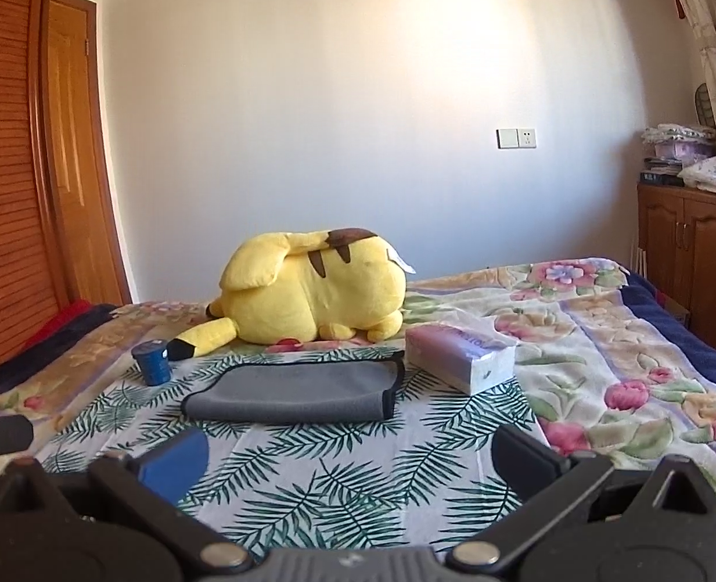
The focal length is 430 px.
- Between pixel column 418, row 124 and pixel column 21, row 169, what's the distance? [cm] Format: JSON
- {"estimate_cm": 142.5}
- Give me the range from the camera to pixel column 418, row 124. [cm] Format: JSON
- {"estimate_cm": 165.8}
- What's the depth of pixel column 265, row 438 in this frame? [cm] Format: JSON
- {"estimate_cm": 48.3}
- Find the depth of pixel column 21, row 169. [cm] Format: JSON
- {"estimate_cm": 80.3}
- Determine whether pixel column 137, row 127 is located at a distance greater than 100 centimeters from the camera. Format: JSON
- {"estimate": true}
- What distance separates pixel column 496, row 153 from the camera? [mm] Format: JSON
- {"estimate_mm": 1644}
